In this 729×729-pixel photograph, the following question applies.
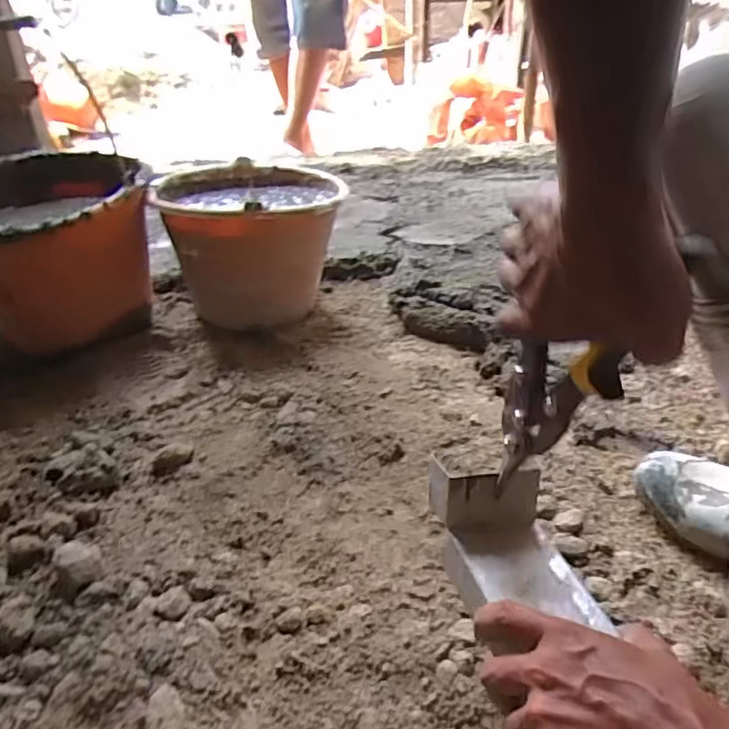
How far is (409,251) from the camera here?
3.477ft

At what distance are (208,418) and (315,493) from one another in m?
0.179

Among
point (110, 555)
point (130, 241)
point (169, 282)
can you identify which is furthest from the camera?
point (169, 282)

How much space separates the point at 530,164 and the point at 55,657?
144.0 centimetres

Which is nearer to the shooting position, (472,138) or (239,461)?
(239,461)

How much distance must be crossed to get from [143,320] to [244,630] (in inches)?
23.15

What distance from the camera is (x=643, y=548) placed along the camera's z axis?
0.564 meters

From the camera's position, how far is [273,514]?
0.610 meters

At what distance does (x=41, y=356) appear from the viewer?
82.6 cm

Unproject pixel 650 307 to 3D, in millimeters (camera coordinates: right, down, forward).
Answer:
(130, -26, 277)

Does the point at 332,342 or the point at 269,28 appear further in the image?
the point at 269,28

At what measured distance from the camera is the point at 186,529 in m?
0.588

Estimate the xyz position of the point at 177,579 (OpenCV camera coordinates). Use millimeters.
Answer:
(-163, 187, 529)

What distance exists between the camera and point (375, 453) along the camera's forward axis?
676 mm

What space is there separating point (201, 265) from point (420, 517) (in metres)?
0.481

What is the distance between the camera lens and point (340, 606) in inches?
20.28

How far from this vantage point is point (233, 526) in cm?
59.2

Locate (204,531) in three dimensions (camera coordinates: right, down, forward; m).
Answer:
(-0.155, 0.162, 0.588)

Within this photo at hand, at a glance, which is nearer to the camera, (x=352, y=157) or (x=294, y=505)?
(x=294, y=505)

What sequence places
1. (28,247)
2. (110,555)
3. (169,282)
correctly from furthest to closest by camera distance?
1. (169,282)
2. (28,247)
3. (110,555)

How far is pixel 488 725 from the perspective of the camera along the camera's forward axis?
435 mm

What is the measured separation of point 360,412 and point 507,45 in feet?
6.534

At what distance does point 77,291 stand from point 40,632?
428mm
